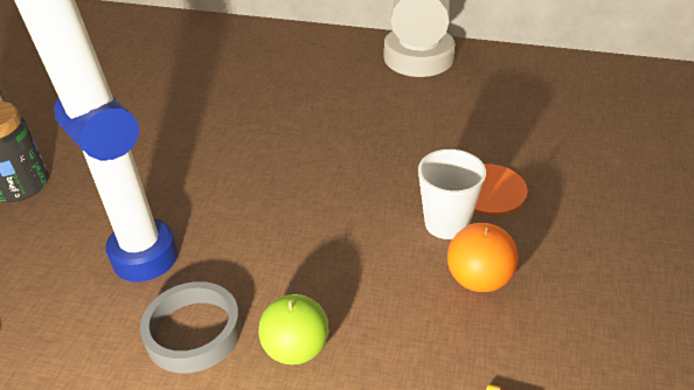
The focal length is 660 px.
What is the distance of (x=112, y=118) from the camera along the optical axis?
59.4cm

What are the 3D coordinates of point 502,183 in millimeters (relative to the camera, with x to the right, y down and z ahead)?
(196, -14, 811)

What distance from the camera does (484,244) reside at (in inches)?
25.60

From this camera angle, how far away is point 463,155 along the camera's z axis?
738 mm

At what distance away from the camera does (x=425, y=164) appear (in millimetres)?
733

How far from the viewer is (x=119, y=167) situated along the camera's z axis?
635 millimetres

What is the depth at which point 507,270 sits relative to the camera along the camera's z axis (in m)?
0.65

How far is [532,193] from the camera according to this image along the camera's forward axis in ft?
2.63

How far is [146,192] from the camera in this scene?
829 mm

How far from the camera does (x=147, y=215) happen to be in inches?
27.21
